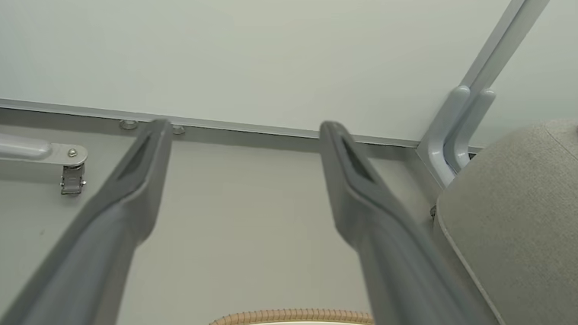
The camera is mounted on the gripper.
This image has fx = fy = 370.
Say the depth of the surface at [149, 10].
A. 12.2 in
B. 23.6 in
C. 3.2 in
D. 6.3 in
B.
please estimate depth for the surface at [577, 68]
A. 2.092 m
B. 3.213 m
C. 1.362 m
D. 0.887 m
D.
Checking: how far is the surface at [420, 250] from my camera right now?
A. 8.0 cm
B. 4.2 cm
A.
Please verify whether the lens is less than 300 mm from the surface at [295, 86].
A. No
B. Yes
A.
